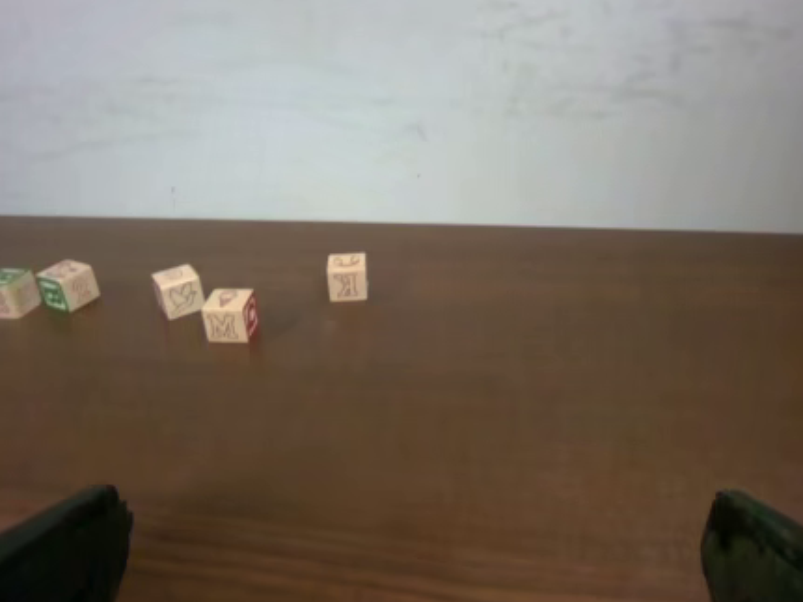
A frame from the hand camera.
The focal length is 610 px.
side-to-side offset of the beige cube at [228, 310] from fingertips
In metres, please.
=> left by 0.133 metres
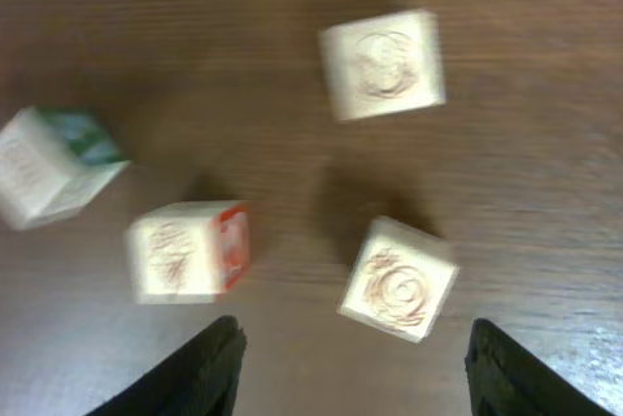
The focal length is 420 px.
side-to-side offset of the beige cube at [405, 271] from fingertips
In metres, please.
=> right by 0.018 metres
